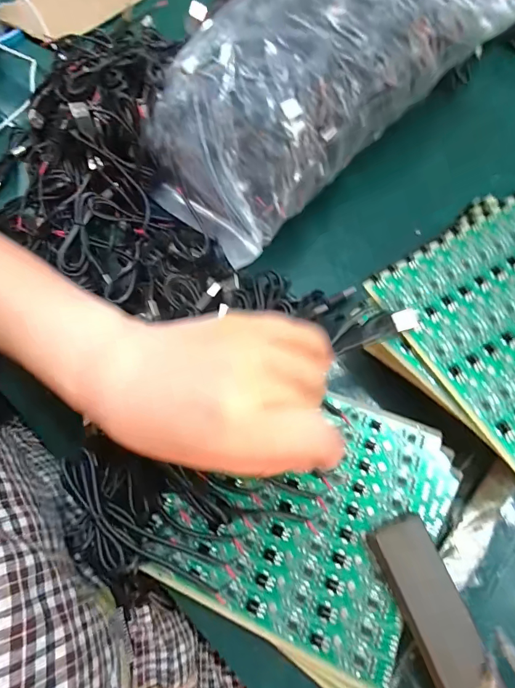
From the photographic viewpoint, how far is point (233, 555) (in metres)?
0.25

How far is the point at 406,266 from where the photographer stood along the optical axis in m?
0.26

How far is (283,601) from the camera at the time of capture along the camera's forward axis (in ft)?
0.78

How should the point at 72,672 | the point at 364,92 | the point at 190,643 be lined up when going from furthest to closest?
1. the point at 190,643
2. the point at 364,92
3. the point at 72,672

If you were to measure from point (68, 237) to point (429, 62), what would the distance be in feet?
1.09

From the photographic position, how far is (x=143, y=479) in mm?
278

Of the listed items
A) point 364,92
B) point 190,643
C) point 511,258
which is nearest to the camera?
point 511,258

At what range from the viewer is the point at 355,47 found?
270mm

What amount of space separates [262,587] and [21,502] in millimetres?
141

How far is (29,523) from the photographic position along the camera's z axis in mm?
189

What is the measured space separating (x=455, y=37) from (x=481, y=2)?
3.6 cm

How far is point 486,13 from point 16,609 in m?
0.48

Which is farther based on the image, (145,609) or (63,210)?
(63,210)

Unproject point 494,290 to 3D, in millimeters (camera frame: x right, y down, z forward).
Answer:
(154, -36, 249)

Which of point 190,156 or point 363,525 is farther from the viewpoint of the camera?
point 190,156

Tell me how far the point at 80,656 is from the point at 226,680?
21.8 cm

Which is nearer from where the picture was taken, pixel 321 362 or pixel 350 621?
pixel 321 362

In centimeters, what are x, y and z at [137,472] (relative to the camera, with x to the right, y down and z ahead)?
(-8.3, 8.6, 27.7)

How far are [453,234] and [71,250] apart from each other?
0.983 ft

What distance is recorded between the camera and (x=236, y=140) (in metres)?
0.28

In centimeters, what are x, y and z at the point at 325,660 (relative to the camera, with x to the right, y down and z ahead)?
(3.7, 16.8, 22.8)

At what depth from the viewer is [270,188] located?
0.962 feet

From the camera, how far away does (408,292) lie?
253mm
